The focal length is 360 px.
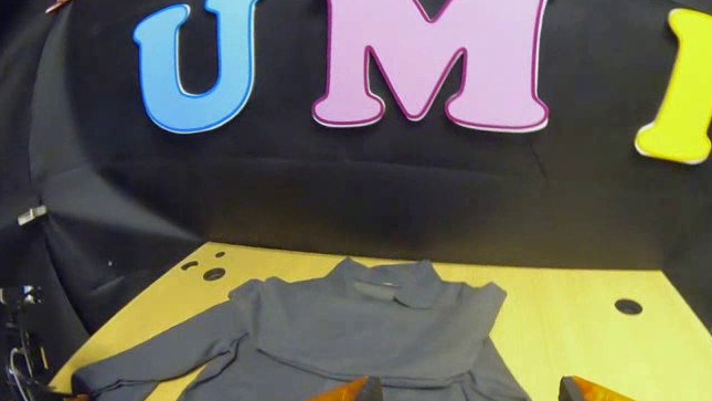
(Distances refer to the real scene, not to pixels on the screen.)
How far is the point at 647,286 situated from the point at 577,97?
0.46 m

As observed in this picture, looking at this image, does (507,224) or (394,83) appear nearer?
(394,83)

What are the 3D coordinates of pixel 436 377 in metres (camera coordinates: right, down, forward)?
(0.088, 0.251, 0.387)

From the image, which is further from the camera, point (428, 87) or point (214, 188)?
point (214, 188)

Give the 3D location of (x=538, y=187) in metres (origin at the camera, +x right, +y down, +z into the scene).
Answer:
(0.310, -0.031, 0.553)

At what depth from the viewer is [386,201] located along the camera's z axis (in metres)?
0.65

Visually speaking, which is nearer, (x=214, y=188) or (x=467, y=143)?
(x=467, y=143)

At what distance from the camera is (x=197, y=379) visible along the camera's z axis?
435 millimetres

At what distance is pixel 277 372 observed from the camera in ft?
1.48

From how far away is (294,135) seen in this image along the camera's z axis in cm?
62.8

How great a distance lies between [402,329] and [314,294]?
176 millimetres

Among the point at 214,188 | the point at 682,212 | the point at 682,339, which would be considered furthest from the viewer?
the point at 214,188

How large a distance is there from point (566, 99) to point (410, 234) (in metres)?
0.40

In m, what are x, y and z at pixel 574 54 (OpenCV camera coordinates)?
(0.311, -0.271, 0.431)

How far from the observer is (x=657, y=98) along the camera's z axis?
1.341 feet

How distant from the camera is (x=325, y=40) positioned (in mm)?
533

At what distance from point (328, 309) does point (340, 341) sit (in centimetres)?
8.0

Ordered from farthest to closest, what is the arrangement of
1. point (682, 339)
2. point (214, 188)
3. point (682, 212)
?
point (214, 188), point (682, 212), point (682, 339)

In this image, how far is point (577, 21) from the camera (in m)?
0.40

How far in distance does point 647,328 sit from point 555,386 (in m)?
0.23

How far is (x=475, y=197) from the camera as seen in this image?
0.60 m

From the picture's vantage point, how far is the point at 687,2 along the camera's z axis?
30.2cm

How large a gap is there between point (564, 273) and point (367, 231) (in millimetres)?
419
